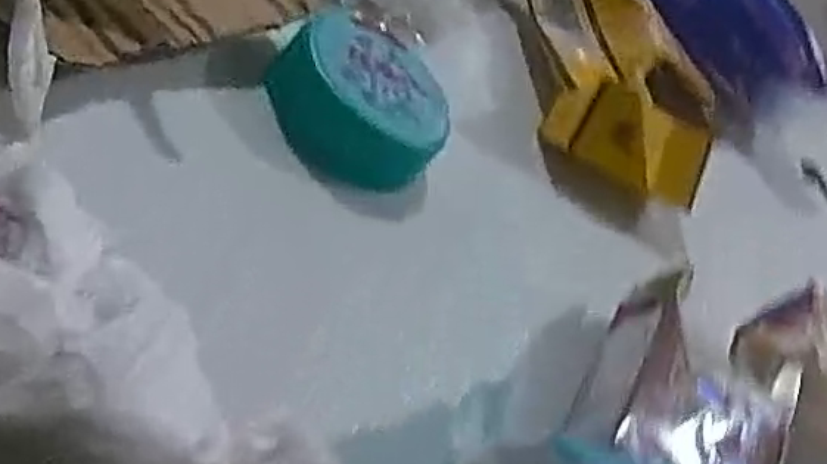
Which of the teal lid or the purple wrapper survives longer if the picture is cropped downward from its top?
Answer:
the teal lid
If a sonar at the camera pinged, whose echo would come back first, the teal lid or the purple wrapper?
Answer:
the teal lid
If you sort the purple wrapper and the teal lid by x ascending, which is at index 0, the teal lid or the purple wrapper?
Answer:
the teal lid
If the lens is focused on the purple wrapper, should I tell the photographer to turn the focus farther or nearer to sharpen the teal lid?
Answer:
nearer
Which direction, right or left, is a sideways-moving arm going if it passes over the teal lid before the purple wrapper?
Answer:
right
